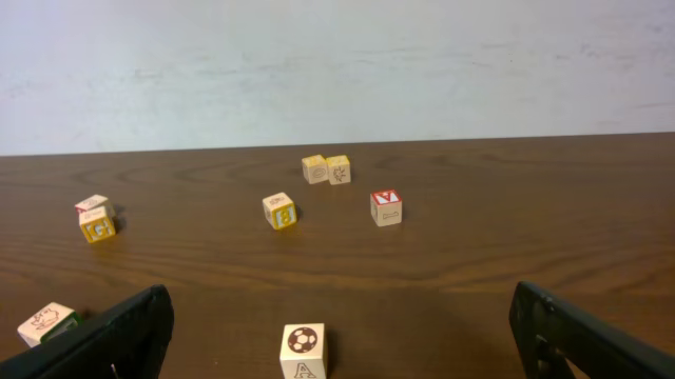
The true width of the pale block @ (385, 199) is 3.3 centimetres.
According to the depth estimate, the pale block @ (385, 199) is 38.5 centimetres from the camera.
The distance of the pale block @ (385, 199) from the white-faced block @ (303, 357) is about 20.1 centimetres.
